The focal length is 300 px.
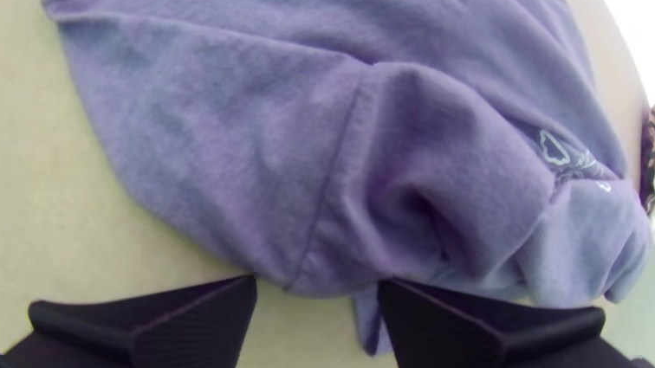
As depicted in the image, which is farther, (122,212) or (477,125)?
(122,212)

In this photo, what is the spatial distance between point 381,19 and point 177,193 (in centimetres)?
10.3

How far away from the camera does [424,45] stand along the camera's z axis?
10.8 centimetres

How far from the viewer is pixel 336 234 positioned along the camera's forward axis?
0.311 feet

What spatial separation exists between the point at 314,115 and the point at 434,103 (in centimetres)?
3.8

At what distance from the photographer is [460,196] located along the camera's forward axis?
3.38 inches

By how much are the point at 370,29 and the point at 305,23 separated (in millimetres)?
25

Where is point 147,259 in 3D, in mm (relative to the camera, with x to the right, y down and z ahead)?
(-79, 32, 111)

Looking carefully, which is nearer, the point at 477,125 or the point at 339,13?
the point at 477,125

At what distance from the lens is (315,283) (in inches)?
3.98

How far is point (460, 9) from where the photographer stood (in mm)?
104

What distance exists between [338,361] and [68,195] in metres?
0.17

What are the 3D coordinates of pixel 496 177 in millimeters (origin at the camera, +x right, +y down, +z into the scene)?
(53, -3, 83)

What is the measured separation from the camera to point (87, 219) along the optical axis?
9.9cm

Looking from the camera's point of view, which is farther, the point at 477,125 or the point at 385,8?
the point at 385,8

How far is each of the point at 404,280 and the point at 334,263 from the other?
0.97 inches

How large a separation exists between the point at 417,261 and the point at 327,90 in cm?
6.7

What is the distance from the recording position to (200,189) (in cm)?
9.7

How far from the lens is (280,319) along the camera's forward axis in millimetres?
134

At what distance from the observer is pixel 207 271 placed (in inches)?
4.72

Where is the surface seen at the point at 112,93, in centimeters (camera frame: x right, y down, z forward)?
(-8.5, -3.8, 9.3)
